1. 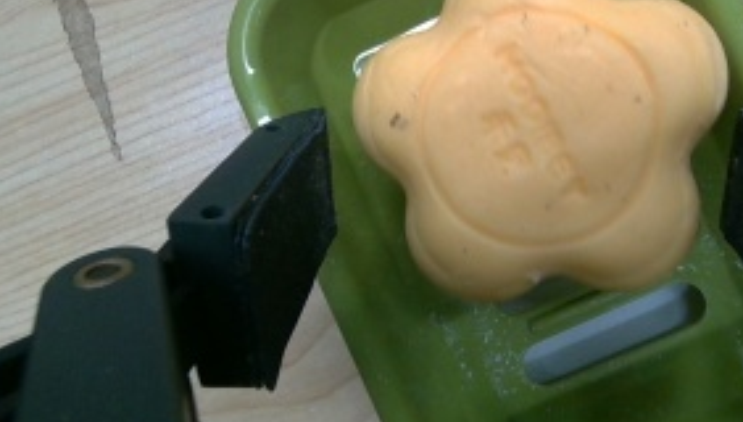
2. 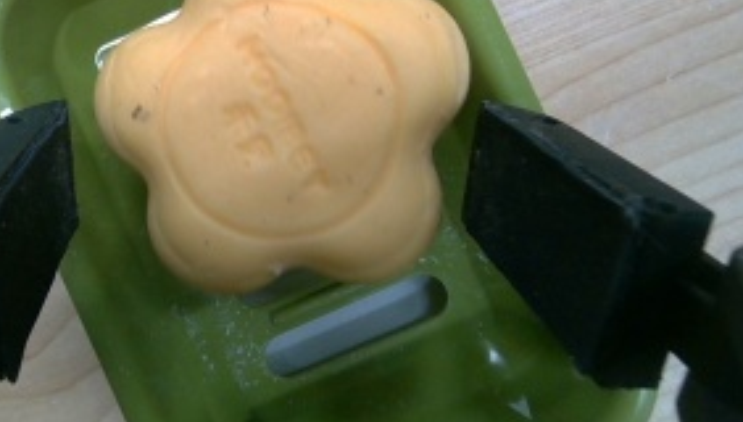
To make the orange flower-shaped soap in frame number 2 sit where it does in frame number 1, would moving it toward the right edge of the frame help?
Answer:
Yes.
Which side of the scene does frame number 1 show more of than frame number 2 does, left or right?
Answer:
Left.
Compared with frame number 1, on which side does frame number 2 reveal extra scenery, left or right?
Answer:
Right.
